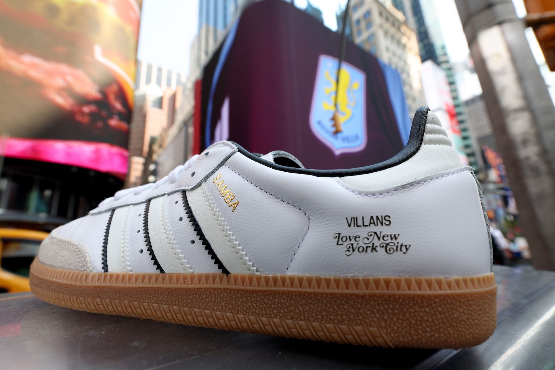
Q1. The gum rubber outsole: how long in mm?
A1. 276 mm

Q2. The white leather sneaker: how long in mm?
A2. 284 mm

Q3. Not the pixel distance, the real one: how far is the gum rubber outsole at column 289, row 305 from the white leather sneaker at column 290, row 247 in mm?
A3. 35 mm

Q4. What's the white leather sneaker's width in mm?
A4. 116 mm

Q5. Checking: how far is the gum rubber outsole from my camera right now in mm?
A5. 190 mm

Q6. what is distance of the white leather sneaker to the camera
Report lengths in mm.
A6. 202 mm

